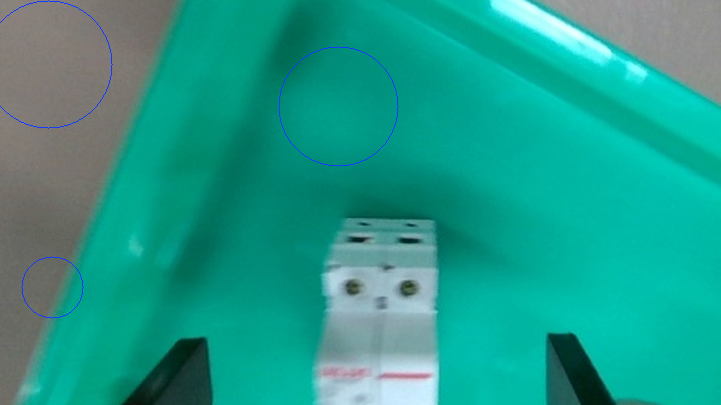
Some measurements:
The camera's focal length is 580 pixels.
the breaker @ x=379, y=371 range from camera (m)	0.165
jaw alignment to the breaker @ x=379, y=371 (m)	right: 0.000 / down: 0.008
